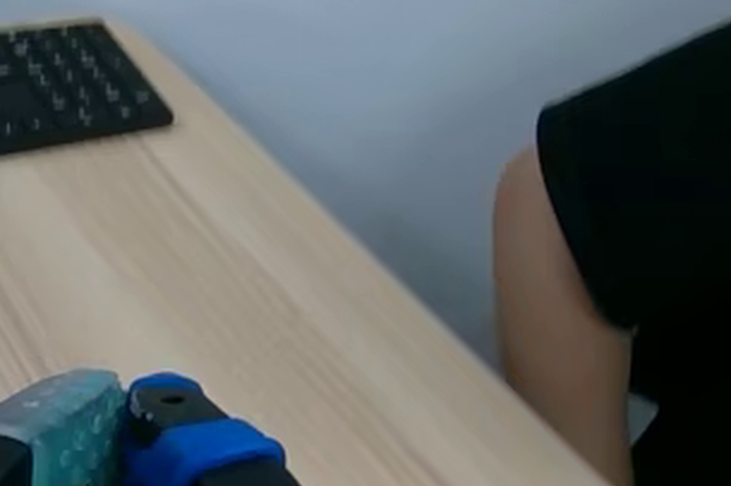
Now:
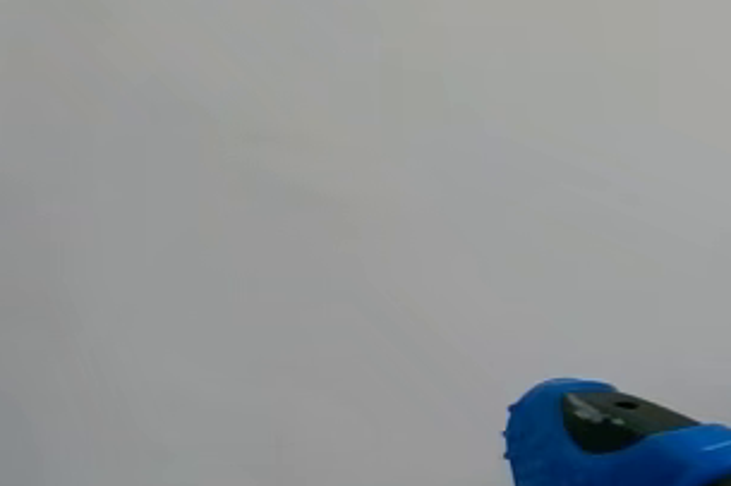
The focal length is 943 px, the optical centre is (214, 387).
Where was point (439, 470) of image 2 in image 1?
out of view
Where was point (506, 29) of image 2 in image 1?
out of view
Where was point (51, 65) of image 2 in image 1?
out of view
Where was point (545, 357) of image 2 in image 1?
out of view
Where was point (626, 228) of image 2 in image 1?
out of view
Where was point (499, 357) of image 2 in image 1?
out of view
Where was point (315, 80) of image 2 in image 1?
out of view
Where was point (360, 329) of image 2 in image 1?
out of view
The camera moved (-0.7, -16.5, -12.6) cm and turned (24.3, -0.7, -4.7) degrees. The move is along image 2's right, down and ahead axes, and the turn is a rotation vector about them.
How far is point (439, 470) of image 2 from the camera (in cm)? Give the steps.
Same point in image 1: out of view, so can't triangulate
Depth by eye ≈ 78.7 cm
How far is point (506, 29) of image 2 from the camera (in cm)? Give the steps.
Same point in image 1: out of view, so can't triangulate
Depth by eye ≈ 67.8 cm
